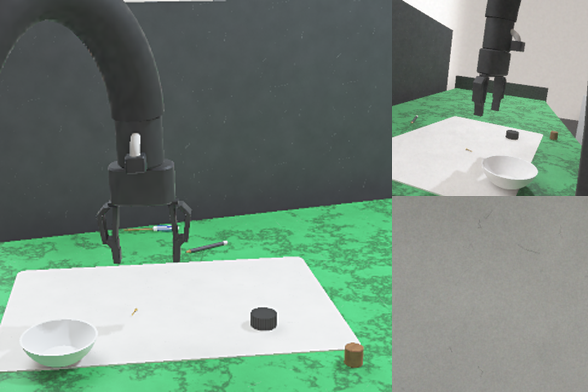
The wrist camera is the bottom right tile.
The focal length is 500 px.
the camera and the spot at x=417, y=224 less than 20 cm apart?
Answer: No
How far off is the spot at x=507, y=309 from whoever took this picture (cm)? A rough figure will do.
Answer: I'd say 27 cm.
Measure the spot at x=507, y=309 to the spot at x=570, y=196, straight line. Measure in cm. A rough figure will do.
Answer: Around 7 cm, point to point.
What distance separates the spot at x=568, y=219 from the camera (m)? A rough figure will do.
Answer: Estimated at 0.26 m.
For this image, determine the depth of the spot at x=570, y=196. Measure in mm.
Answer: 258 mm, roughly.
